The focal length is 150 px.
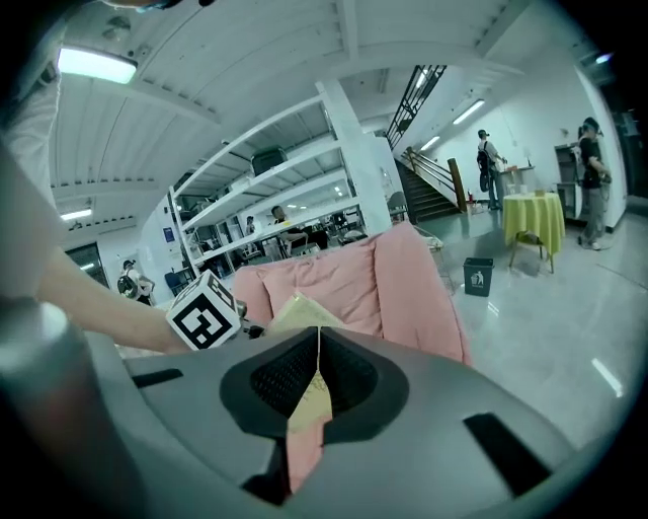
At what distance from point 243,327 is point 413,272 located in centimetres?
34.8

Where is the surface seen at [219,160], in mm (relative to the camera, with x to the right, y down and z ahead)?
(-969, -898, 1173)

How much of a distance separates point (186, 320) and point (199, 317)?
0.02 m

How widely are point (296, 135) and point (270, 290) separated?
5.003 ft

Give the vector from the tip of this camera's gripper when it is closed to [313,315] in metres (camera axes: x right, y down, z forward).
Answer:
(-0.003, 0.036, 0.107)

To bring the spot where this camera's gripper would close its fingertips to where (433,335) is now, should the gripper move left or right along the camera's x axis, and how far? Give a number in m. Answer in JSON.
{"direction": "right", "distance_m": 0.214}

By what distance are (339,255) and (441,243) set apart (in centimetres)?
129.1

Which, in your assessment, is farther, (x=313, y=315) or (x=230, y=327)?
(x=313, y=315)

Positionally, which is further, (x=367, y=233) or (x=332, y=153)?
(x=367, y=233)

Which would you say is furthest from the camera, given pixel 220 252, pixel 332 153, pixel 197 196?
pixel 197 196

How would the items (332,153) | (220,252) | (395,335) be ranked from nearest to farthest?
(395,335) < (332,153) < (220,252)

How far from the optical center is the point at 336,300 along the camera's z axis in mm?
408

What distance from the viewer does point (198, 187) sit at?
145.7 cm

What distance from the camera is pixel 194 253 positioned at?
4.12 metres

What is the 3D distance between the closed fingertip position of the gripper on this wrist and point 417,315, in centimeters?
26.9

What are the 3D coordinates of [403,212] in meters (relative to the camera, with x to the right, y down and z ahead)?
(1.666, -0.842, 2.786)

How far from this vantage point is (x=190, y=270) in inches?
153.53

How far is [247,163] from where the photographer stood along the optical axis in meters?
1.50

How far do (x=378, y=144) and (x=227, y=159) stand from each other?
10.272ft

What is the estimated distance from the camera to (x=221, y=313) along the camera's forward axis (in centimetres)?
14.3

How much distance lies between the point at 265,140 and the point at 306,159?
1.914 feet

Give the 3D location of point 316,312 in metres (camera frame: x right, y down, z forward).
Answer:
(-0.006, 0.085, 0.214)

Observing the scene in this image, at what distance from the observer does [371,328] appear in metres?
0.37

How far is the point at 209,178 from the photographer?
4.607 feet

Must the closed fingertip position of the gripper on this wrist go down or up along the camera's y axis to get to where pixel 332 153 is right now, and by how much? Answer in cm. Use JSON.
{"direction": "up", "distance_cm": 83.3}

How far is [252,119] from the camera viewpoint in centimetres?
157.5

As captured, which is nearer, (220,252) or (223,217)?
(220,252)
